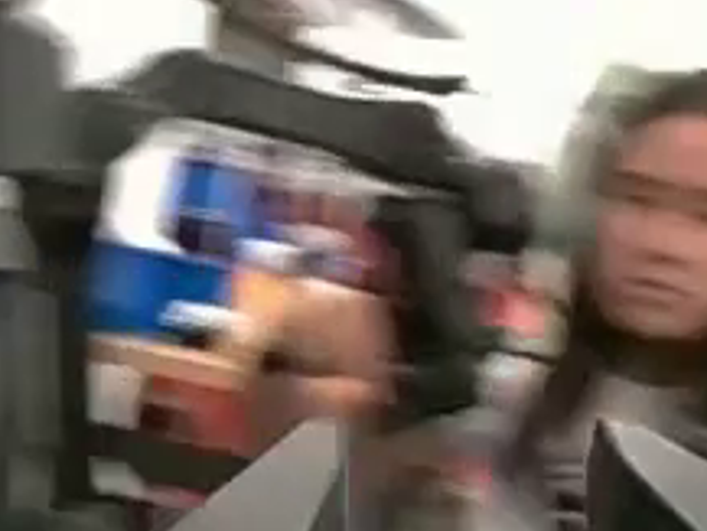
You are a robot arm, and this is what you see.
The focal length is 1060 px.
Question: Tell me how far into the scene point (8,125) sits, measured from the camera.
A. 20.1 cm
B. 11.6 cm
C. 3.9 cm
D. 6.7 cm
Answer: A

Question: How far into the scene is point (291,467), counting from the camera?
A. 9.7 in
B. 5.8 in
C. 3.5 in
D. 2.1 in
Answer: C

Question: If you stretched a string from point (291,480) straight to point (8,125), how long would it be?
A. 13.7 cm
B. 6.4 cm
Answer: A

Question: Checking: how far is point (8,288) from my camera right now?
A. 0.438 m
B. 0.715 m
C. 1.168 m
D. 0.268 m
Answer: D

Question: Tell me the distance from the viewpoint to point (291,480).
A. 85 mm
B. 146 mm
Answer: A

